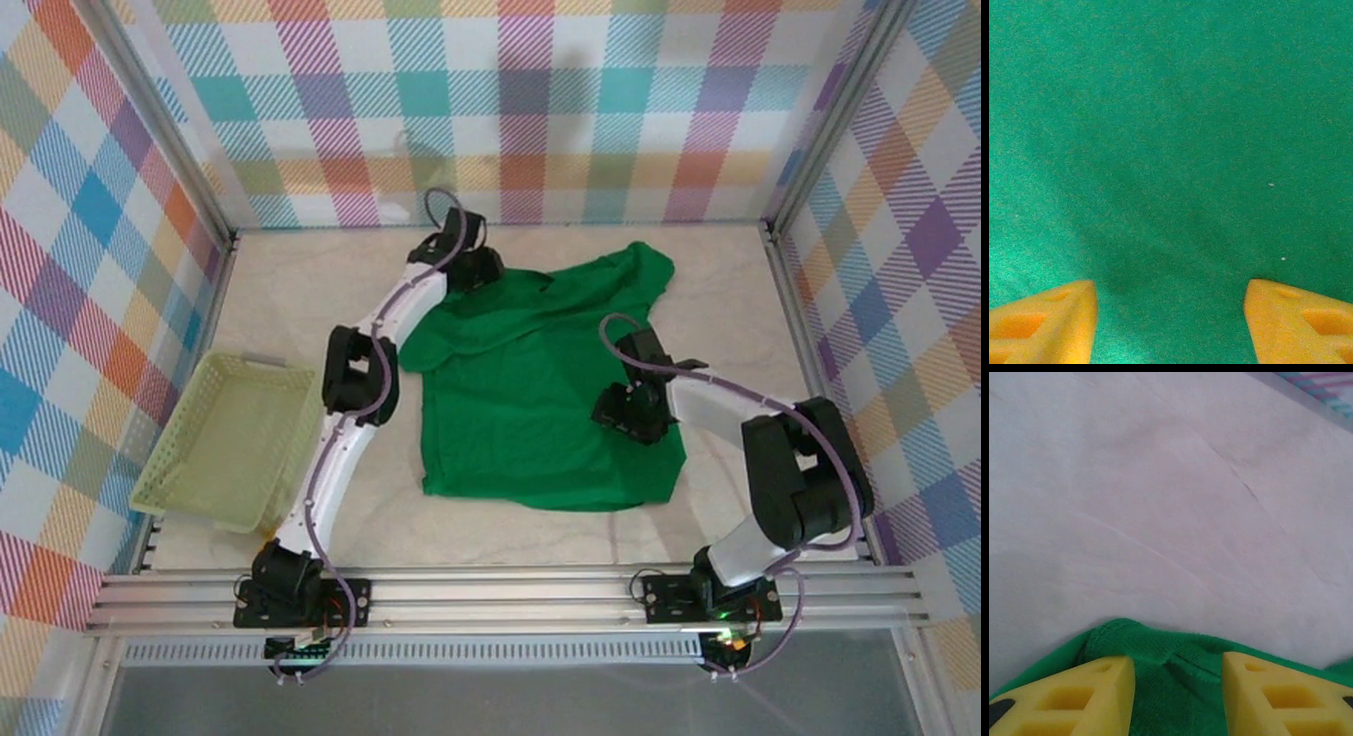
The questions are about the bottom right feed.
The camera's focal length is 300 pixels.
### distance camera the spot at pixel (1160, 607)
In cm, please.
Estimated at 10.3 centimetres.

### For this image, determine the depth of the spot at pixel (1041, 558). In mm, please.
About 87 millimetres.

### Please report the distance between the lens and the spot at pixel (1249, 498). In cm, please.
About 12.7 centimetres.

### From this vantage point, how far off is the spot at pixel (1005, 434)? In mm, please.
The depth is 86 millimetres.

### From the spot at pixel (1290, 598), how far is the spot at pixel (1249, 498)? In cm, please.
About 4.8 centimetres apart.

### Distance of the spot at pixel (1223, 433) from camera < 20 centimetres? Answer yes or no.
yes

